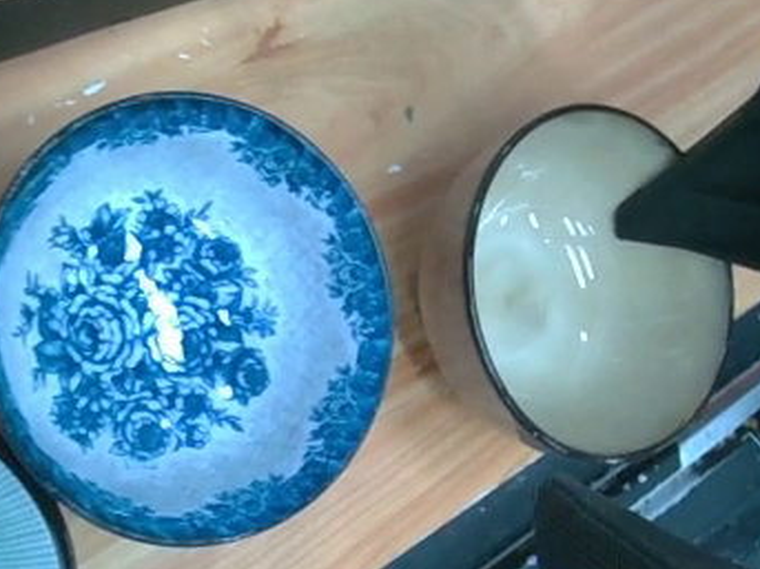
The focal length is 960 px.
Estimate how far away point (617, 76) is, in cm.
44.2
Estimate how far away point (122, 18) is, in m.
0.33
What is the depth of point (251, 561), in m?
0.36
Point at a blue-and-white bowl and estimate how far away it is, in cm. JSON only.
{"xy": [182, 319], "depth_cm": 29.9}
